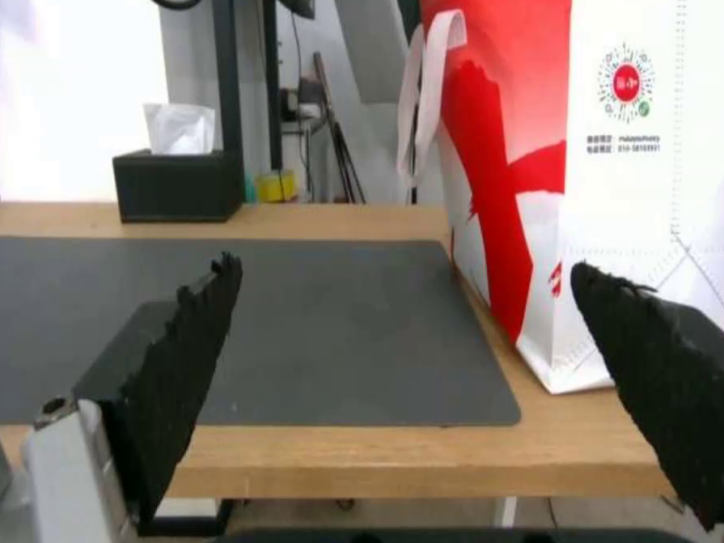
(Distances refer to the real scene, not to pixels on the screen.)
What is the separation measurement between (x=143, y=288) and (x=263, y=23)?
1.100 metres

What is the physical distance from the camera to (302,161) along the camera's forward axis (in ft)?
6.589

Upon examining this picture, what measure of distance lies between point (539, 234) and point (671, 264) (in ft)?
0.351

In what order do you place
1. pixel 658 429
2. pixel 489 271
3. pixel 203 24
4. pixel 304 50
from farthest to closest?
pixel 304 50
pixel 203 24
pixel 489 271
pixel 658 429

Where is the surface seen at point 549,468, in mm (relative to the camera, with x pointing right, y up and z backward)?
(136, -108, -280)

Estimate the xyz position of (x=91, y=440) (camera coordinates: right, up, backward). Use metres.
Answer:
(-0.047, -0.022, -0.068)

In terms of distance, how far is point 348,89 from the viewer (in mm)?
2974

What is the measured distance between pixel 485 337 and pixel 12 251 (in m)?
0.726

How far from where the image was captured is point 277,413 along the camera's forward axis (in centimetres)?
32.3

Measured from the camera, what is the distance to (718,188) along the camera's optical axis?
30.3cm

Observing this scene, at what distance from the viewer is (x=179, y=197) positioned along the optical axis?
753 mm

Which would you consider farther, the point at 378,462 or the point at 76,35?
the point at 76,35

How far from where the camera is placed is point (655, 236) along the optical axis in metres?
0.309

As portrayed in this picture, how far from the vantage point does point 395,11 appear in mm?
1684

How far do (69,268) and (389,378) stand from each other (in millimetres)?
501

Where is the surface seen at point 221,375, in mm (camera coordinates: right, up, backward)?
(-130, -72, -365)

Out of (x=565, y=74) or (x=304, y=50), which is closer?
(x=565, y=74)

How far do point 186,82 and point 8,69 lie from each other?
354 millimetres

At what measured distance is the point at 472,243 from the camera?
40.3 centimetres

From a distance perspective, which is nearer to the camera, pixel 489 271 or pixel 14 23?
pixel 489 271

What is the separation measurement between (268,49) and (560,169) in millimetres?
1332

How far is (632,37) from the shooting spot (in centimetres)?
29.3

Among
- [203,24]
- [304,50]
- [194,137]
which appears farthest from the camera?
[304,50]
